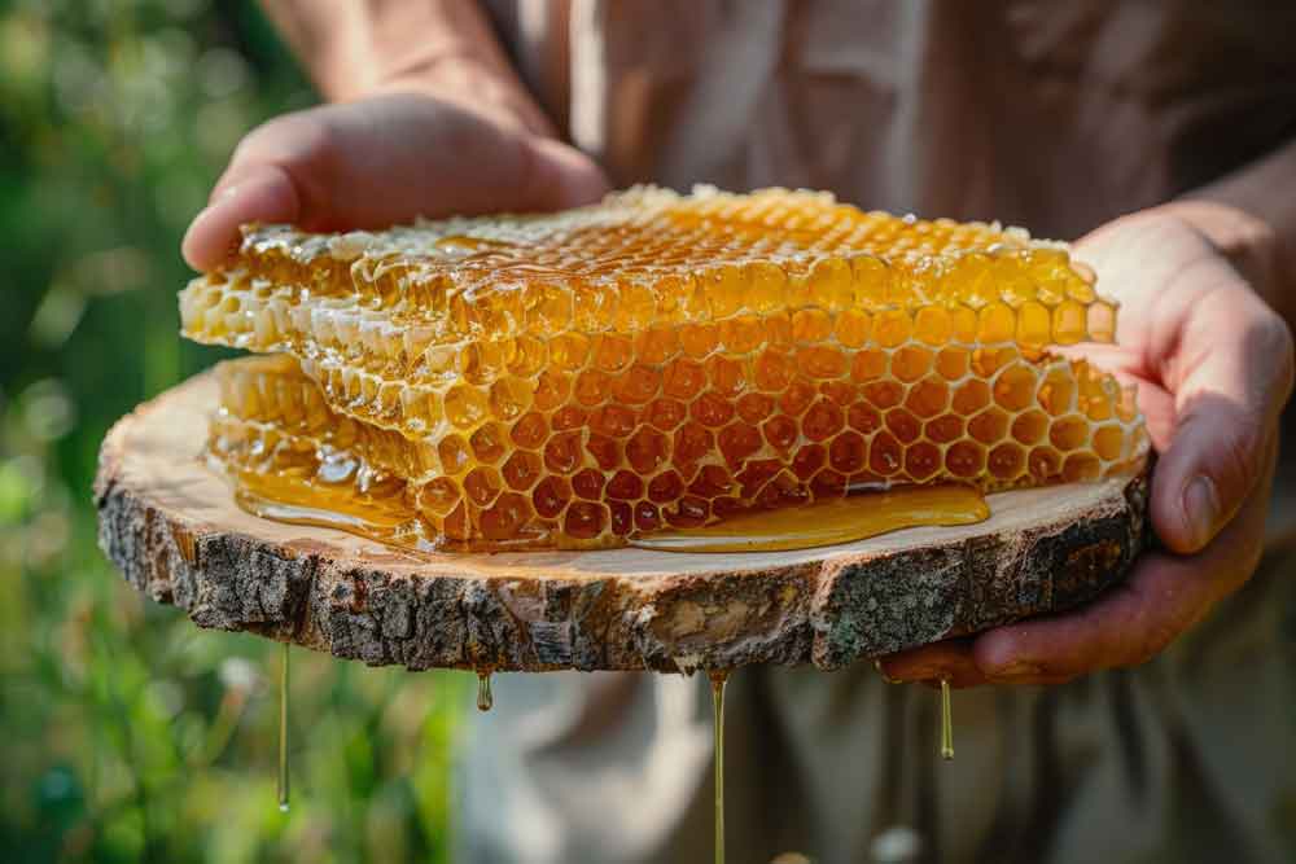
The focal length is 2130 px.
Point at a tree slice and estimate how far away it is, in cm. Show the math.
Position in the image: (600, 584)
Edges: (103, 545), (1121, 577)
Size in the image = sqrt((1121 - 103)^2 + (577 - 545)^2) = 1019 px
Physical size: about 27.0 cm
Depth = focal length * physical size / size in the image = 2130 * 27.0 / 1019 = 56.4 cm
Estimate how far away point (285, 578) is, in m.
0.57
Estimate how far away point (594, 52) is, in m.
0.82
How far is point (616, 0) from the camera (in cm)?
81.0
